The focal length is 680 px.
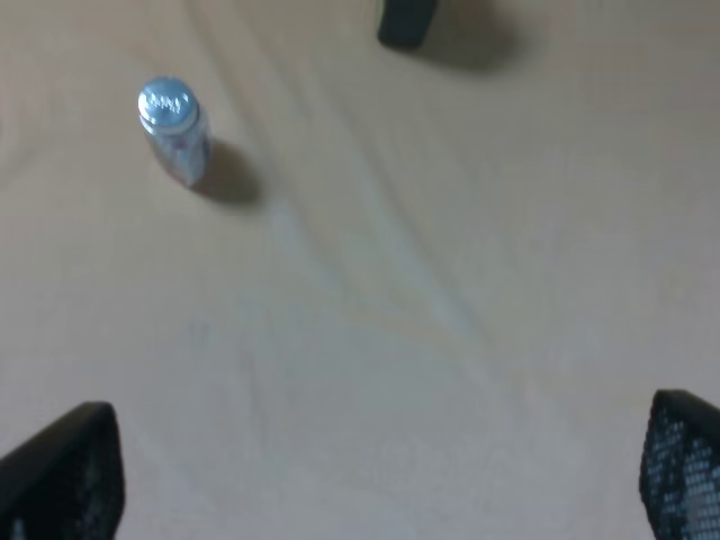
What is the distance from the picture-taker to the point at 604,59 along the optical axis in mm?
550

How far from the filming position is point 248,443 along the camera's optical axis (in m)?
0.437

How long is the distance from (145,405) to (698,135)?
1.508 feet

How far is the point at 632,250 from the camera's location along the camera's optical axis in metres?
0.515

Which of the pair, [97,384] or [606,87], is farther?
[606,87]

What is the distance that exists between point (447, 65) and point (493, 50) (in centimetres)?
4.1

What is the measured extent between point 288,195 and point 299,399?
0.465ft

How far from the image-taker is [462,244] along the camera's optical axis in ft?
1.620

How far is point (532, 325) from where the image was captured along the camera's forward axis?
489 millimetres

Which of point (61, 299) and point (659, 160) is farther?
point (659, 160)

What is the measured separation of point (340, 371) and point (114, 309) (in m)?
0.151

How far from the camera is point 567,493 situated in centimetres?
46.5

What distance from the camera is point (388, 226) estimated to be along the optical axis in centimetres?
48.7

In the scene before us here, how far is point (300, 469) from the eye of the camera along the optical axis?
0.439 m

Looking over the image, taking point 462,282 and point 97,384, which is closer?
point 97,384

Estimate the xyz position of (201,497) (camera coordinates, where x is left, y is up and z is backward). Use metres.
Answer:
(0.099, -0.140, -0.426)

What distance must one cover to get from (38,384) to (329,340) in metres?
0.181

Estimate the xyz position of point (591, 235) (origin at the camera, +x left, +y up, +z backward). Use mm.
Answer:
(-170, 26, -512)

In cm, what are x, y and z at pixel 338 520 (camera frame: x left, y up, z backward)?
(1.5, -15.8, -43.6)

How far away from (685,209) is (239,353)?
354mm

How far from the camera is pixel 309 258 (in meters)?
0.472
